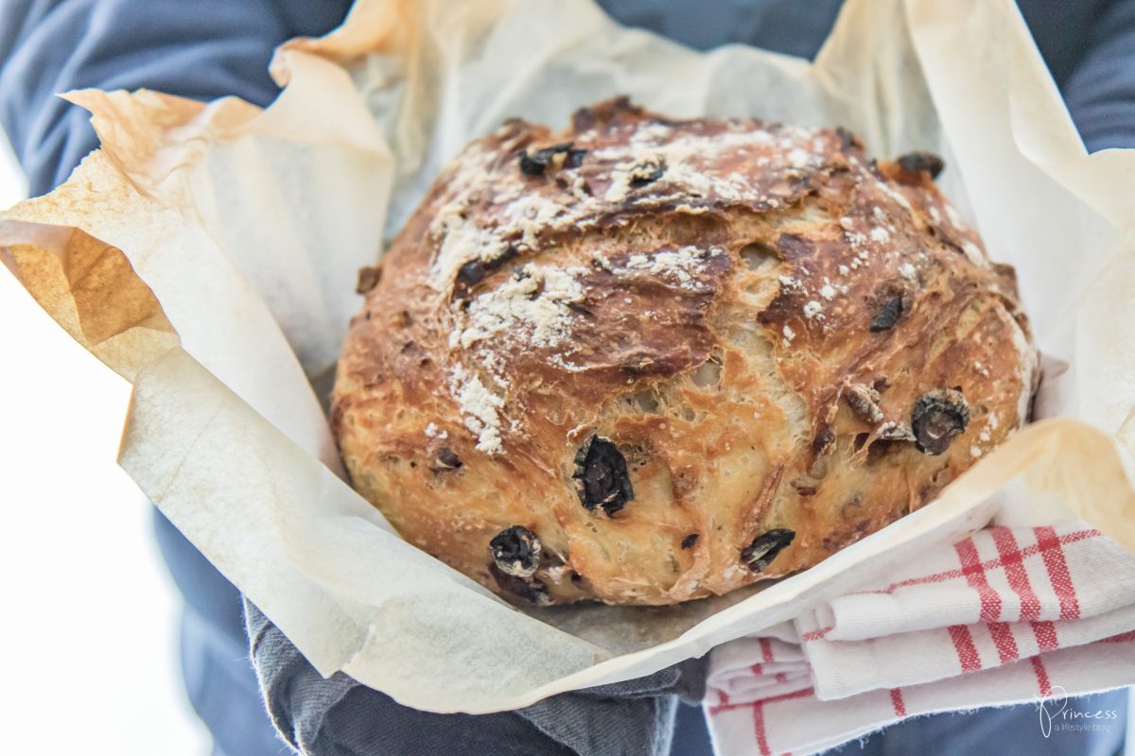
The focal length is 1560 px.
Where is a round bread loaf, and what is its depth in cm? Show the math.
Location: (672, 353)
Opposite edges: (337, 399), (1018, 314)
Size in the image = sqrt((1018 - 337)^2 + (399 - 314)^2) = 686 px
Physical size: about 22.0 cm
Distance = focal length * physical size / size in the image = 1560 * 22.0 / 686 = 50.0 cm
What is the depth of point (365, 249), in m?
0.621
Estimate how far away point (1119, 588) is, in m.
0.482
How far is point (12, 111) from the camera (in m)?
0.652
